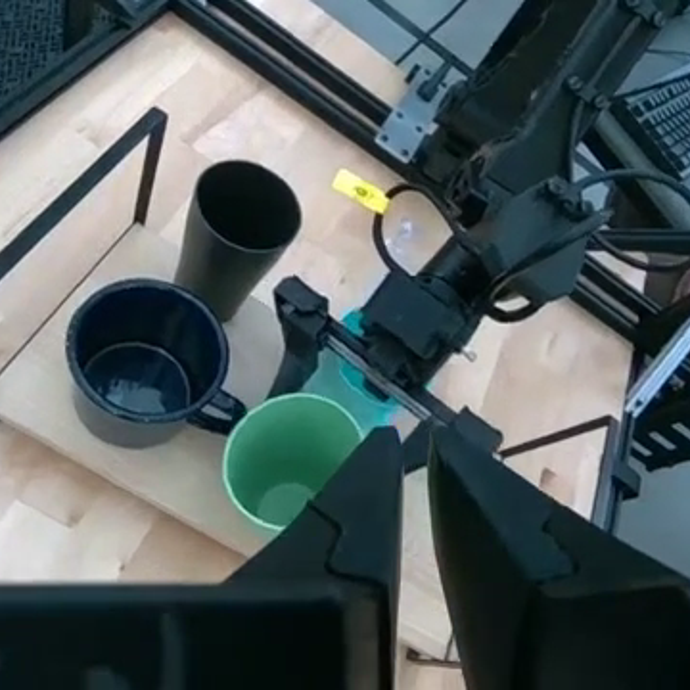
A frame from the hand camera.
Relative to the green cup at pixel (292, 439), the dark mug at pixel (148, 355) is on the left in the image.
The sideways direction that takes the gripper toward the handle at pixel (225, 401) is left.
